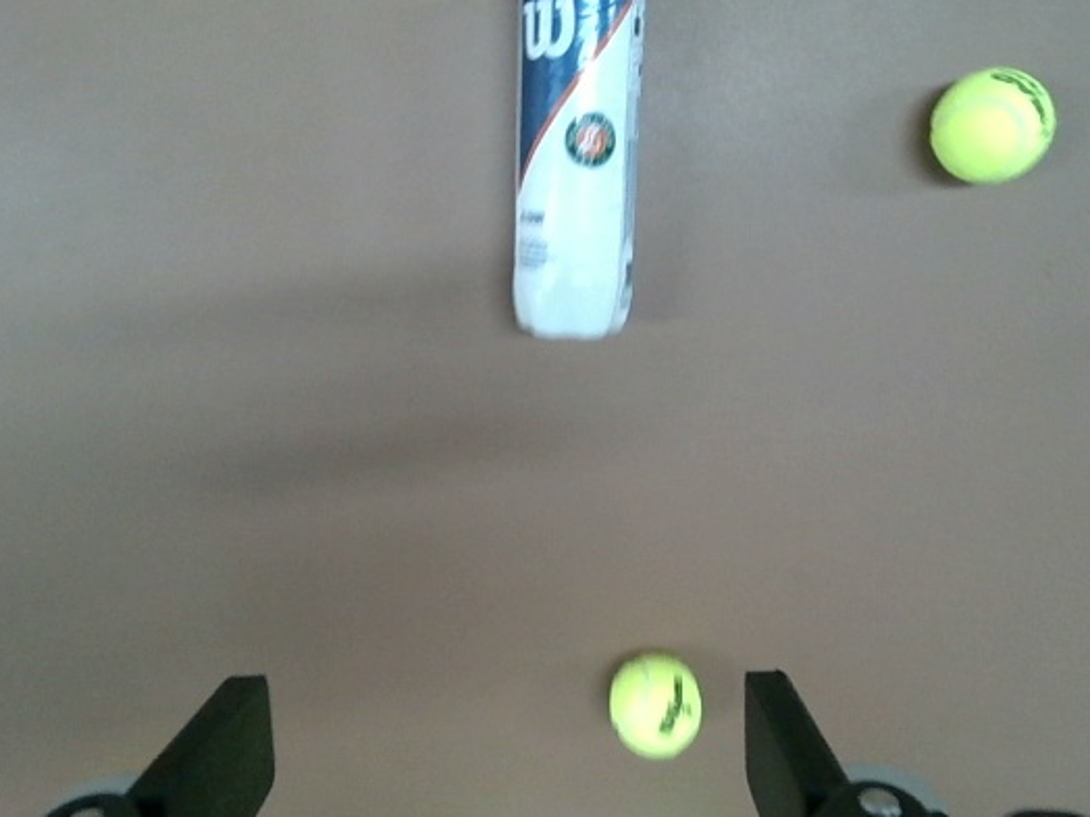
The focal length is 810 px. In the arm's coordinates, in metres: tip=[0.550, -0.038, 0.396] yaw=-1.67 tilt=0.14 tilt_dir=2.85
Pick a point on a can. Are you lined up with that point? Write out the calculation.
Can: at (577, 144)
Spot straight below the gripper: (555, 330)
Error right in the picture ~ 0.016 m
Error up in the picture ~ 0.119 m
Picture right, in the arm's axes = (cos(yaw), sin(yaw)) = (cos(-1.67), sin(-1.67)) = (-0.099, -0.995)
Picture up, in the arm's axes = (-sin(yaw), cos(yaw)) = (0.995, -0.099)
Move = error right * picture right + error up * picture up = 0.016 * (-0.099, -0.995) + 0.119 * (0.995, -0.099) = (0.117, -0.028) m
New position = tip + move = (0.550, -0.038) + (0.117, -0.028) = (0.667, -0.066) m
Distance to move = sqrt(0.117**2 + (-0.028)**2) = 0.120 m
Lined up (within 0.02 m)? 0.120 >= 0.02, so no
